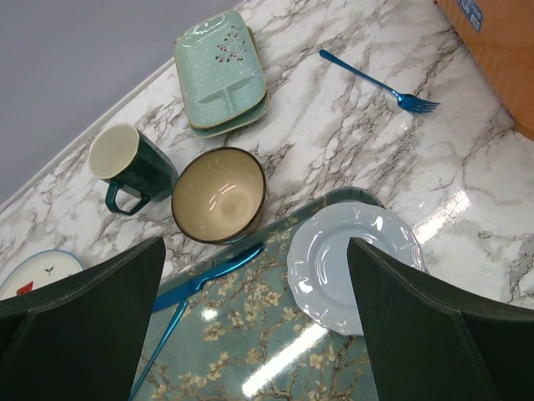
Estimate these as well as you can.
The side of the gripper that the dark green mug is on is the left.
Straight-line range from the fingertips to the blue knife at (178,294): 0.325 m.
